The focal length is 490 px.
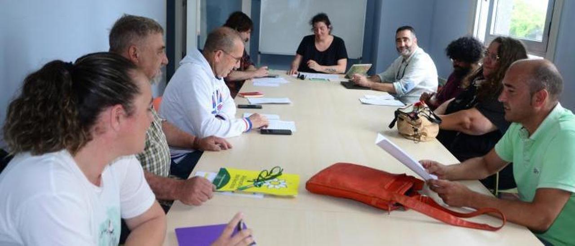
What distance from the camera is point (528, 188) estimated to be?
1788mm

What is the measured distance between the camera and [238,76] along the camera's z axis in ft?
14.2

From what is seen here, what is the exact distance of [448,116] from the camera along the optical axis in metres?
2.66

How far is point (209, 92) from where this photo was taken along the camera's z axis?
93.7 inches

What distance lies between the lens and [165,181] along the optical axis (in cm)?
167

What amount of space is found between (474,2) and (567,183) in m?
3.51

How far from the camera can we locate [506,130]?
100 inches

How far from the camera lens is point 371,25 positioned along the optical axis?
654 cm

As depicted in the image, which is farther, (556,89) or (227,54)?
(227,54)

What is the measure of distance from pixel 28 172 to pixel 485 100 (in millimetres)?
2241

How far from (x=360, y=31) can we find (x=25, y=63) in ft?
15.6

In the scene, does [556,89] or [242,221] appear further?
[556,89]

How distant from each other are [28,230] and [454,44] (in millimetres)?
3122

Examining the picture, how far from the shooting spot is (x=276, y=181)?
5.60ft

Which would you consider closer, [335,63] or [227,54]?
[227,54]

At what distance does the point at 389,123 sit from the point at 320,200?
1.34 metres

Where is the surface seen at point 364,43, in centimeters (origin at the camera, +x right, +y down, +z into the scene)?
(104, -108, 657)

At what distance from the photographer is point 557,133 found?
5.23 feet

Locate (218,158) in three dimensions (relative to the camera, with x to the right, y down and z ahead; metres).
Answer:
(-0.28, 0.14, 1.98)

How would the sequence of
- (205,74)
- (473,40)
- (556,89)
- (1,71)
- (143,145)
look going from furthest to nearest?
(473,40) > (205,74) > (1,71) > (556,89) > (143,145)

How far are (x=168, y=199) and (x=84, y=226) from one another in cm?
66

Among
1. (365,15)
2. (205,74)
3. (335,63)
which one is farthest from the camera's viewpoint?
(365,15)

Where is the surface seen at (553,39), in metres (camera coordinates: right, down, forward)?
(1.71, -0.54, 3.13)
